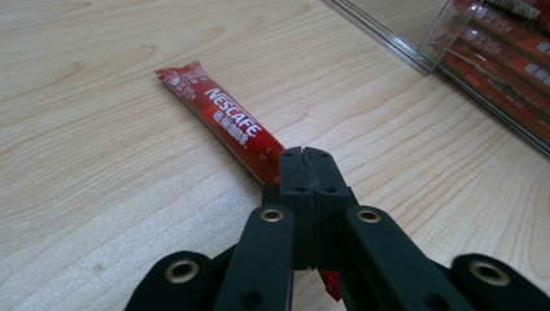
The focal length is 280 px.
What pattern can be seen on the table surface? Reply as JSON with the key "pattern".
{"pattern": "wood grain"}

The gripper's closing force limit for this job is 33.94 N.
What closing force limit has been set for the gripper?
The gripper's closing force limit is 33.94 N.

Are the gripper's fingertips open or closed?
closed together

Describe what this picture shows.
A black gripper reaches over a red Nescafe stick sachet on a light wooden table, with a clear container of more red sachets in the upper right corner.

Tell me whether the red Nescafe stick sachet at pixel [227, 127] is closer to the camera than point [400, 61]. (yes/no)
Yes

